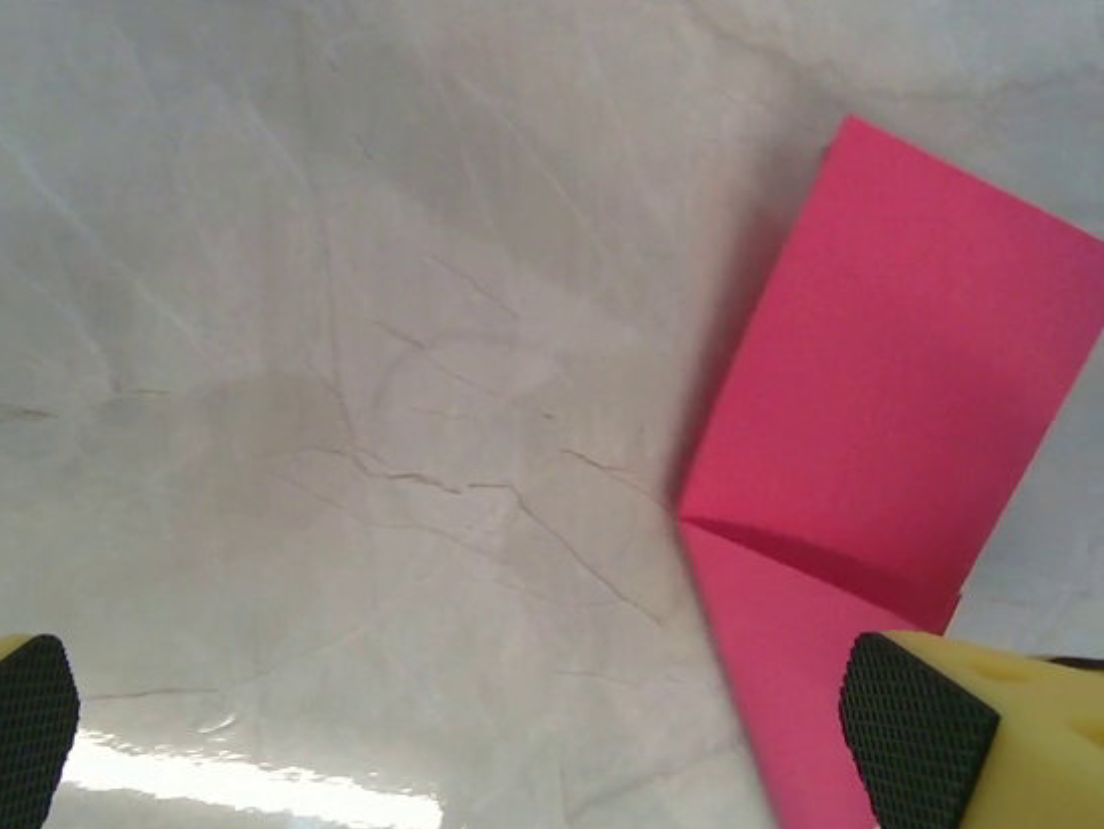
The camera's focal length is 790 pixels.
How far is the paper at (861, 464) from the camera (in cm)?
19.8
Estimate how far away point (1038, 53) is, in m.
0.243
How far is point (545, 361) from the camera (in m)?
0.172
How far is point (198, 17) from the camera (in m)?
0.133
